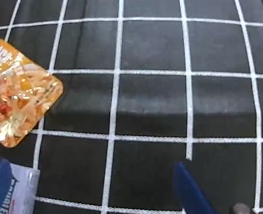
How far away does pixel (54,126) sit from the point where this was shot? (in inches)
Maybe 6.7 in.

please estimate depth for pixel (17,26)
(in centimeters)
Its depth is about 20.0 cm.

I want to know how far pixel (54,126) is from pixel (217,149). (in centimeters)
They're about 11.8 cm apart.

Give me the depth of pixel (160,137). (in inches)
Around 6.5 in.

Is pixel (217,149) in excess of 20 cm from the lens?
no

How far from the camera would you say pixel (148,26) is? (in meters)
That's 0.189 m.

